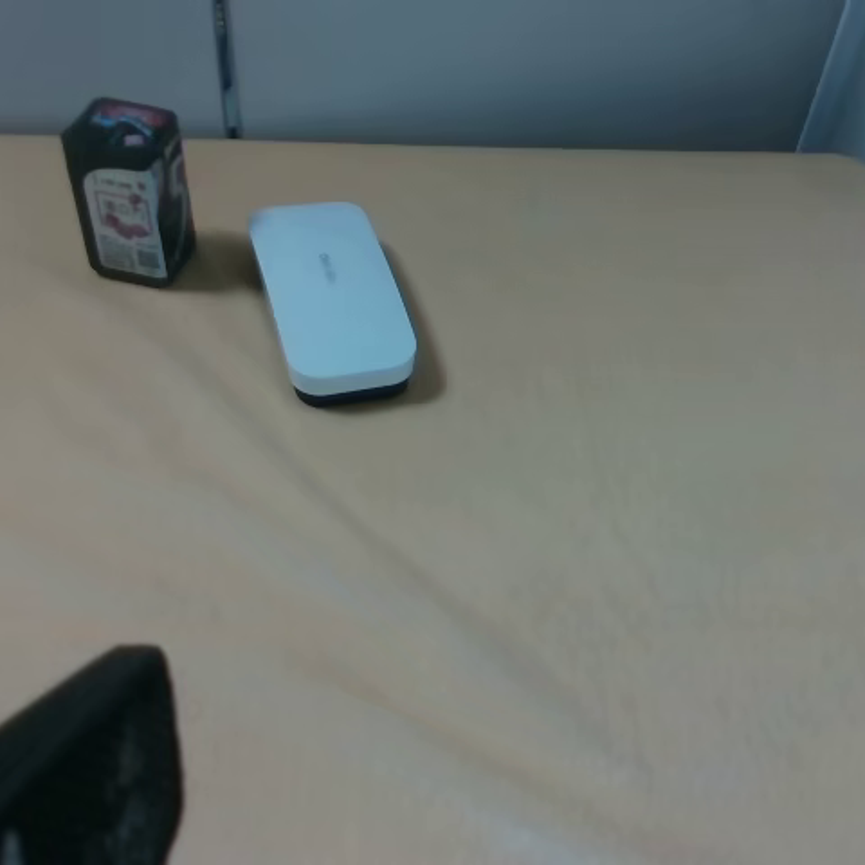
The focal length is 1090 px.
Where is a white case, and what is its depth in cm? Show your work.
Location: (332, 298)
Edges: (272, 317), (395, 282)
Size in pixels = sqrt((395 - 272)^2 + (317 - 282)^2) = 128 px
Physical size: about 6.3 cm
Distance from the camera = focal length * physical size / size in pixels = 1090 * 6.3 / 128 = 53.6 cm
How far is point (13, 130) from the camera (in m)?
0.623
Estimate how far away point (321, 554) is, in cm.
45.9
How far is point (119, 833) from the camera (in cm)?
9.6
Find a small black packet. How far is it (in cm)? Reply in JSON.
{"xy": [132, 191], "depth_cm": 51.9}
